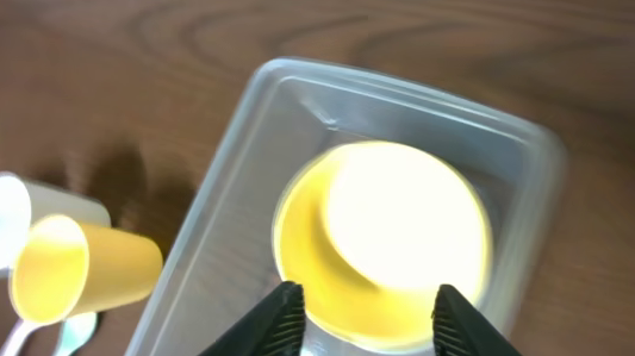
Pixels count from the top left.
**Distance between end-effector fingertips and the container at <316, 105>?**
219 mm.

**Before grasping the spoon at <78, 329>, should you move the gripper right?**
No.

**how far forward along the tool axis is the spoon at <78, 329> relative to the finger tips**
186 mm.

